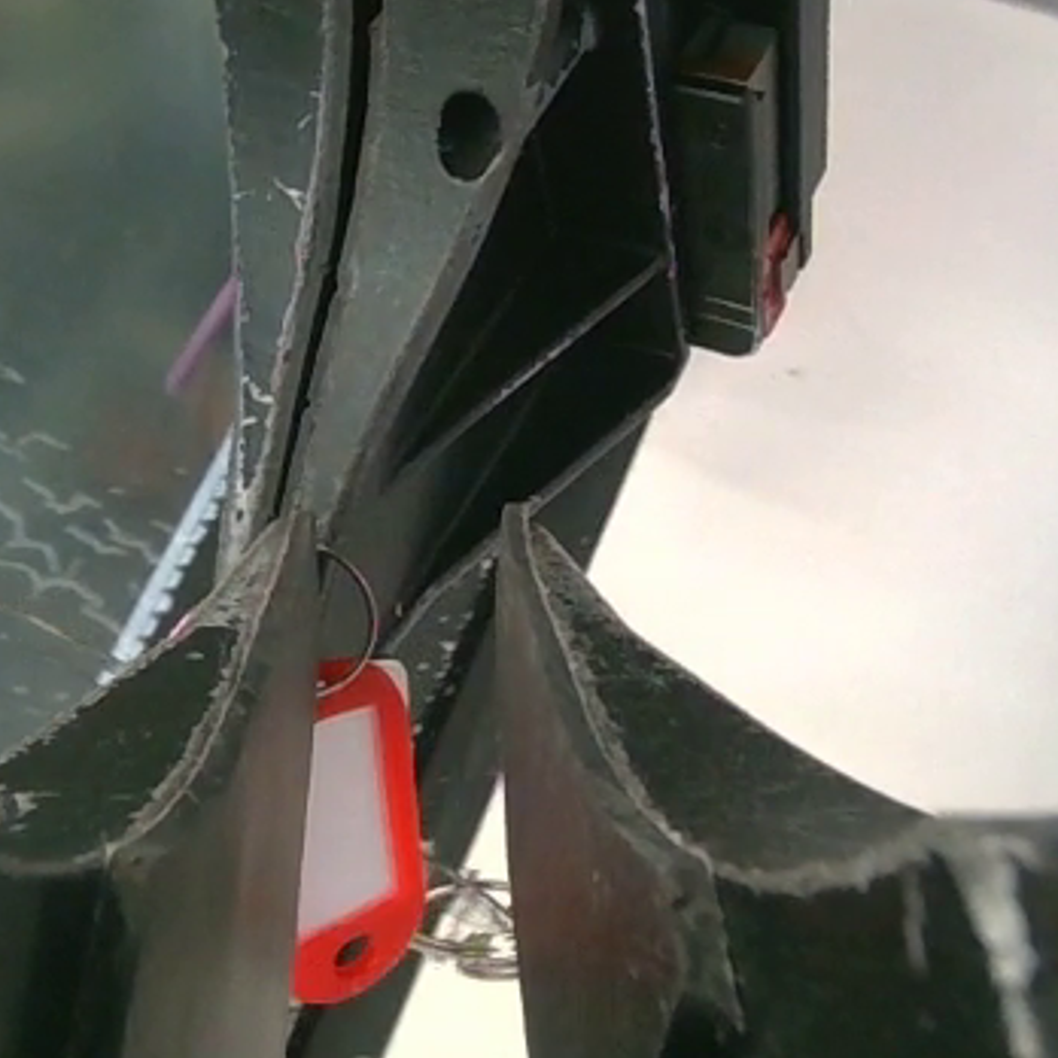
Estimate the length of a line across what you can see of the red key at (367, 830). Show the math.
Real size: about 4.4 cm
Edges: (356, 996), (379, 662)
Size in pixels = sqrt((379 - 356)^2 + (996 - 662)^2) = 335 px
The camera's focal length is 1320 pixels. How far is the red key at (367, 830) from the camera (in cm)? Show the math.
Distance = focal length * real size / size in pixels = 1320 * 4.4 / 335 = 17.3 cm
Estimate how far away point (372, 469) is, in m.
0.15
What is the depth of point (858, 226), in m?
0.60
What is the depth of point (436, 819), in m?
0.51
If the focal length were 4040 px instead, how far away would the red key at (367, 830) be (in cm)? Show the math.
Distance = focal length * real size / size in pixels = 4040 * 4.4 / 335 = 53.1 cm
